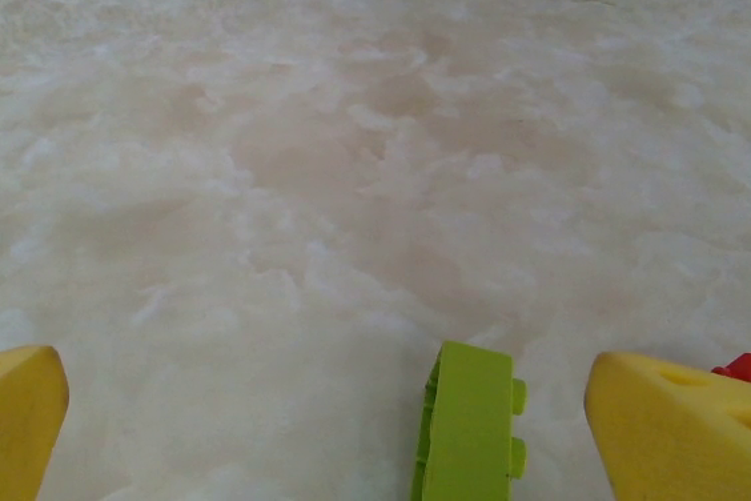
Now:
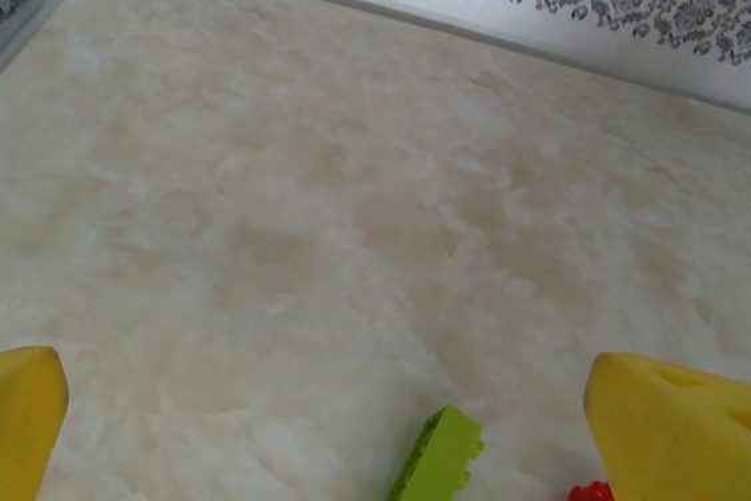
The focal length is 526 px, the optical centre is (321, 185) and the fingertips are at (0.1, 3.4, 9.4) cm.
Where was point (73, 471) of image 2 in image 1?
out of view
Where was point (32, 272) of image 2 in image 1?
out of view
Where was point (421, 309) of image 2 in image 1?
[365, 237]
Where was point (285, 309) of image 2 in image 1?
[159, 307]
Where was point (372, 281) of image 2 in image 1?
[282, 225]
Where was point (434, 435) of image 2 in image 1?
[439, 399]
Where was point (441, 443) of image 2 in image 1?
[457, 408]
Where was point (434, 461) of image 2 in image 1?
[457, 444]
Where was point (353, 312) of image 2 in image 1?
[266, 274]
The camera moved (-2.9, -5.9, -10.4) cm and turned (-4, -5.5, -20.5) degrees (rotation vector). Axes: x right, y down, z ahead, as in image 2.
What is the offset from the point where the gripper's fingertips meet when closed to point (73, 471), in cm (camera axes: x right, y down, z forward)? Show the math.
Same point in image 1: out of view, so can't triangulate
Depth by eye ≈ 23.2 cm
Right of the camera ≈ -11.1 cm
Down from the camera ≈ 12.8 cm
Offset = (right, down, depth) − fingertips = (-11.1, 12.8, 23.2) − (0.1, 3.4, 9.4) = (-11.2, 9.4, 13.8) cm
Would closing now pinch that exact spot? no
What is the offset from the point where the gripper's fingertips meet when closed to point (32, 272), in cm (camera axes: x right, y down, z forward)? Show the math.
Same point in image 1: out of view, so can't triangulate
Depth by eye ≈ 28.4 cm
Right of the camera ≈ -15.8 cm
Down from the camera ≈ 4.7 cm
Offset = (right, down, depth) − fingertips = (-15.8, 4.7, 28.4) − (0.1, 3.4, 9.4) = (-15.9, 1.3, 19.0) cm
Would closing now pinch that exact spot? no
